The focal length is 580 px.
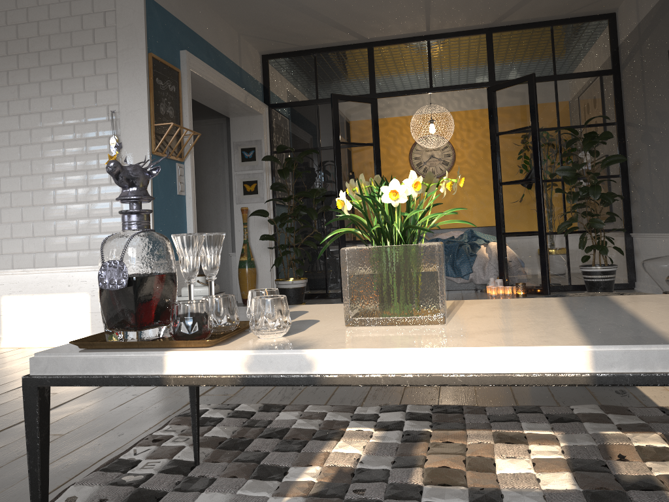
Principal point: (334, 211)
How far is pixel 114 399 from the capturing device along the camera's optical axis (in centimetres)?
274

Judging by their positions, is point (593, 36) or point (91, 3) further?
point (593, 36)

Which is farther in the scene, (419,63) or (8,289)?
(419,63)

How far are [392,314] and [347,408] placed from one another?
123 centimetres

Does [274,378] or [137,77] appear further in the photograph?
[137,77]

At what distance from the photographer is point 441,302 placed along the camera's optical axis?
1.21m

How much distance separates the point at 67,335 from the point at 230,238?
3.01 metres

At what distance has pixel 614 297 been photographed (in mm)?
1551

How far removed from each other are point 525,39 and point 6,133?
17.3 ft

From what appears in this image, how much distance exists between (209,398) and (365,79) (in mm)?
4905

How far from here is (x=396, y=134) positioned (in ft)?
30.8

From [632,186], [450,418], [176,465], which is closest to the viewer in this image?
[176,465]

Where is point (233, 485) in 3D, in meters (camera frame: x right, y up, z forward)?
(-0.29, -0.77, 1.63)

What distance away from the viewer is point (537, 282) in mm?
6038

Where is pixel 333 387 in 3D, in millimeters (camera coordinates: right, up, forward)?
(-5, -834, 2745)

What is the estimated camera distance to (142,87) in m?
4.30

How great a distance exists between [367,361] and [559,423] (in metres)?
1.32

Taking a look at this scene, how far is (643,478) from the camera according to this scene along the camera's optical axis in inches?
60.7

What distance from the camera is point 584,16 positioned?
6.35m

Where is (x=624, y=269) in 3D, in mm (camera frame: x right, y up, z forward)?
(3100, -622, 6184)

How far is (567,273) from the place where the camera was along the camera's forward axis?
630 centimetres

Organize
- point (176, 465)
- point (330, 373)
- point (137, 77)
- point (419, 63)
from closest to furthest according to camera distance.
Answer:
point (330, 373) → point (176, 465) → point (137, 77) → point (419, 63)

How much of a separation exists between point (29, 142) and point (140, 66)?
3.52 feet
